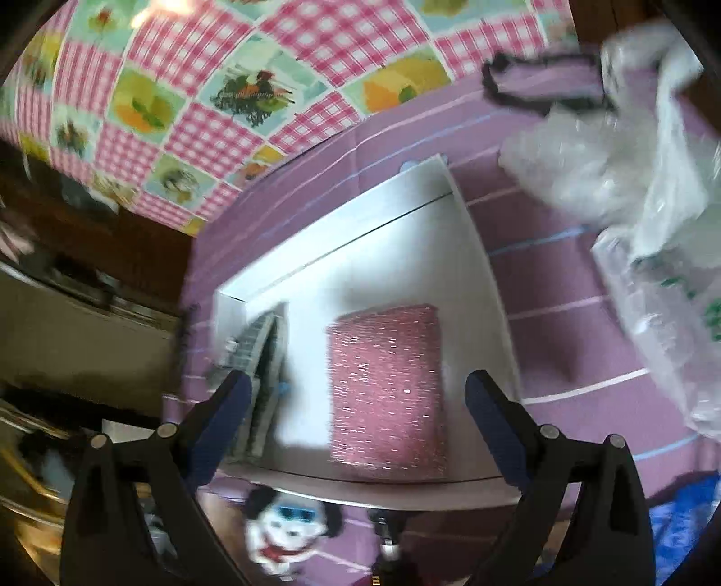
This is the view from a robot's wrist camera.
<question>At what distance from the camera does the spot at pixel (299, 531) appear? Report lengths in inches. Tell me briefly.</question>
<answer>Close to 5.2 inches.</answer>
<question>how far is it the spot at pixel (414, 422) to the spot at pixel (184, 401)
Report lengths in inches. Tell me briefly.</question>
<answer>roughly 15.5 inches</answer>
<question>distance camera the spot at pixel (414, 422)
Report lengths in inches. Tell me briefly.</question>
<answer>The depth is 5.3 inches.</answer>
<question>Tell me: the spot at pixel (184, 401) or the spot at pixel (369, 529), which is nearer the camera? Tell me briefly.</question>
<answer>The spot at pixel (369, 529), by the look of it.</answer>
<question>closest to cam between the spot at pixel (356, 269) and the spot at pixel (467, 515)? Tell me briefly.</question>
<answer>That would be the spot at pixel (467, 515).</answer>
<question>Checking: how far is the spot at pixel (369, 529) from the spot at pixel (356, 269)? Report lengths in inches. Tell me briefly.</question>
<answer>Straight line: 7.6 inches.</answer>
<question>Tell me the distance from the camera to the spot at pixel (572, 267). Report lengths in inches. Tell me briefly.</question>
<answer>4.6 inches, roughly.</answer>
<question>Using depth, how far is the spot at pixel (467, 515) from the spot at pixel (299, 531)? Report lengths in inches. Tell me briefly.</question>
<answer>~4.3 inches</answer>
